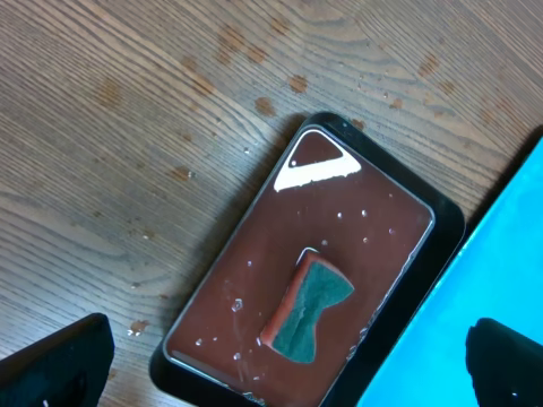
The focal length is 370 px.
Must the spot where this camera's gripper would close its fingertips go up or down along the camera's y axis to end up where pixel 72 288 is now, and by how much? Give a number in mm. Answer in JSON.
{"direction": "down", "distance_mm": 38}

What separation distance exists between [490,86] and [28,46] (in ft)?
1.39

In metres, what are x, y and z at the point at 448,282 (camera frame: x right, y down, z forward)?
(0.189, 0.084, 0.381)

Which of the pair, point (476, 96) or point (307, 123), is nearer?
point (307, 123)

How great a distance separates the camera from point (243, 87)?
326 millimetres

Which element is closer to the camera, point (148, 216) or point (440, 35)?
point (148, 216)

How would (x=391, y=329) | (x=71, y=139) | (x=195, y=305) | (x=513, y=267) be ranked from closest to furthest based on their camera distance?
1. (x=71, y=139)
2. (x=195, y=305)
3. (x=391, y=329)
4. (x=513, y=267)

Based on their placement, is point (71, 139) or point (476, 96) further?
point (476, 96)

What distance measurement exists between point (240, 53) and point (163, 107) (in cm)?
8.1

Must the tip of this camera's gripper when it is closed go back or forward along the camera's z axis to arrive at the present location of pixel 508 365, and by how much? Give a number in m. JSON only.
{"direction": "back", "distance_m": 0.020}

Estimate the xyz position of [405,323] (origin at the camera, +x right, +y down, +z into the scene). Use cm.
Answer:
(13.4, 12.0, 35.8)

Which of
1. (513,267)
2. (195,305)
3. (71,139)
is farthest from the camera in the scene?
(513,267)

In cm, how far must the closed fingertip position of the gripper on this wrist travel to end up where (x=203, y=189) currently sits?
24.7

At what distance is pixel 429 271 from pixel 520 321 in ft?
0.49

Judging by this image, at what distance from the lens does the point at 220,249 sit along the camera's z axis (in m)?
0.34

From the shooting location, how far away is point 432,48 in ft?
1.16

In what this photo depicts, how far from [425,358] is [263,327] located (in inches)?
7.33

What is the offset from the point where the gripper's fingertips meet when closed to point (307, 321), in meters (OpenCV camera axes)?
(0.030, 0.078, 0.251)

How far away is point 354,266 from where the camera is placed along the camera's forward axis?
1.181 feet

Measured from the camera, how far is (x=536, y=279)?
40.2 centimetres

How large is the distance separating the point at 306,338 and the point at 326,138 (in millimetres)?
191

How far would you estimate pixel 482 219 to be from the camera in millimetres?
369

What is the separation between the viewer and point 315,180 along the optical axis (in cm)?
34.2

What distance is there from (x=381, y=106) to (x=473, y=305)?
240 mm

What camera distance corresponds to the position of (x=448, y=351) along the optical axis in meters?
0.39

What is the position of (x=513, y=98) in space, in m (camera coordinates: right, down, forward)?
(0.257, -0.112, 0.375)

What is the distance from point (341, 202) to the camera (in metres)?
0.35
